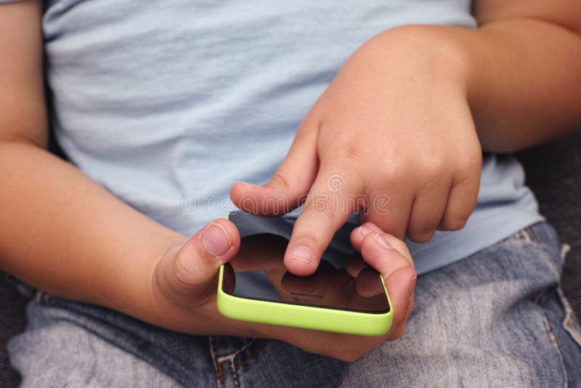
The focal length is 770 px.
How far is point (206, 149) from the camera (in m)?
0.37
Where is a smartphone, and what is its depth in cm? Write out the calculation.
Location: (303, 295)
Edge pixels: (220, 276), (391, 308)
Apparent size = sqrt((391 - 220)^2 + (308 - 276)^2) = 174 px
True size ≈ 6.2 cm
Depth = focal length * true size / apparent size = 770 * 6.2 / 174 = 27.4 cm
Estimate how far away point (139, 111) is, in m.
0.38
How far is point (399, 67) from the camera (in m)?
0.33
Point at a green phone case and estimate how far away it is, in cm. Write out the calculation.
Location: (304, 314)
Edge pixels: (217, 303), (390, 325)
Apparent size = sqrt((390 - 217)^2 + (325 - 303)^2) = 174 px
True size ≈ 5.8 cm
Depth = focal length * true size / apparent size = 770 * 5.8 / 174 = 25.7 cm
